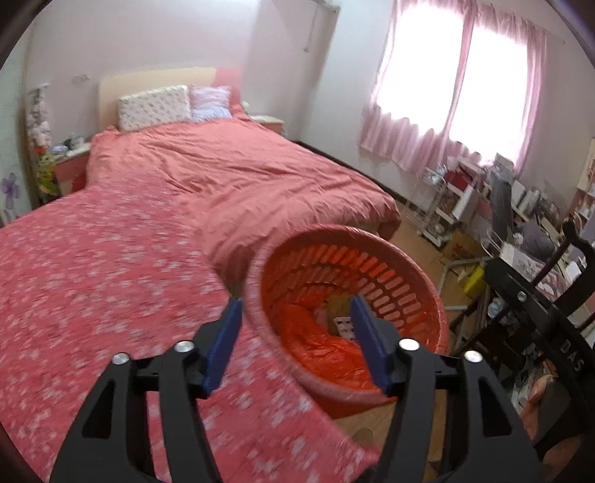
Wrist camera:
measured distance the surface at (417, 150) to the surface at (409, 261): 211.1 centimetres
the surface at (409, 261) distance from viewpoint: 34.5 centimetres
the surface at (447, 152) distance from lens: 174.0 centimetres
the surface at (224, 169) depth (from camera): 106.3 centimetres
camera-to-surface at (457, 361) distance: 6.3 centimetres
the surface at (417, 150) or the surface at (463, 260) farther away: the surface at (417, 150)
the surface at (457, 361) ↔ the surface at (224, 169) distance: 115.5 centimetres
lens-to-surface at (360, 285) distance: 42.1 centimetres
